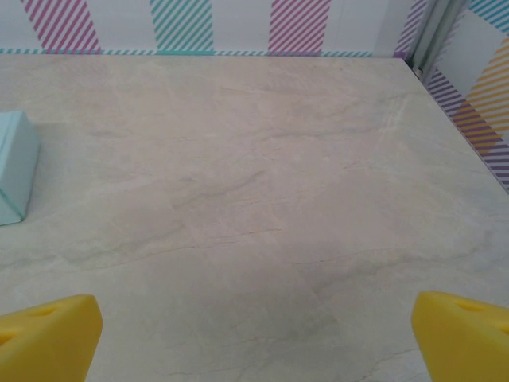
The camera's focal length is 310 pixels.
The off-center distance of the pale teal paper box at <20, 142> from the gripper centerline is 0.208 meters left.
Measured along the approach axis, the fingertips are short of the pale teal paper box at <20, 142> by 0.198 meters.
